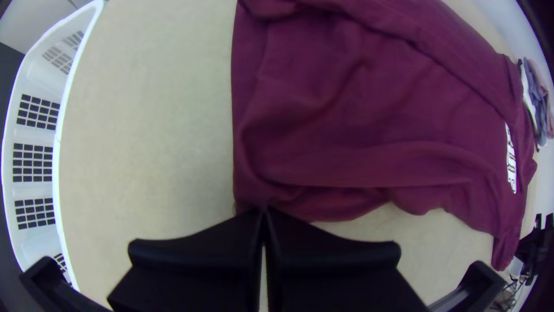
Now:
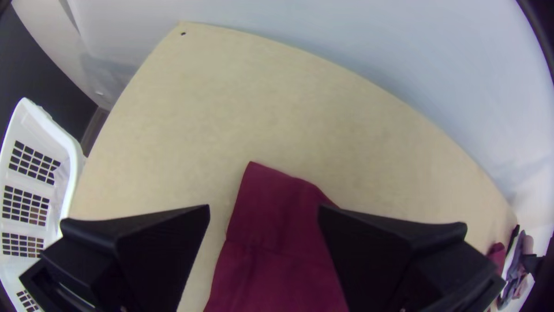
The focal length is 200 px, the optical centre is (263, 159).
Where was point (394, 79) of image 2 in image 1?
out of view
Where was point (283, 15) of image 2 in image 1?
out of view
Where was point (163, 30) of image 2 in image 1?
out of view
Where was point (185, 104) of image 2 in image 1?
out of view
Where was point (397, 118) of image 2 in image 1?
out of view
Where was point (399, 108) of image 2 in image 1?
out of view
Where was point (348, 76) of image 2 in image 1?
out of view
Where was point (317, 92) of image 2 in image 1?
out of view
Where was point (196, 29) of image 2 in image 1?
out of view
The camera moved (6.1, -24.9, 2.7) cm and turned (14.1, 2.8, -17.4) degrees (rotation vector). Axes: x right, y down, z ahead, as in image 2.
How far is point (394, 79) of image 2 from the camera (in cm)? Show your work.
Match in image 1: out of view, so can't triangulate
Depth ≈ 21.0 cm
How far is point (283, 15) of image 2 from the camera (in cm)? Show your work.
Match in image 1: out of view, so can't triangulate
Depth ≈ 18.9 cm
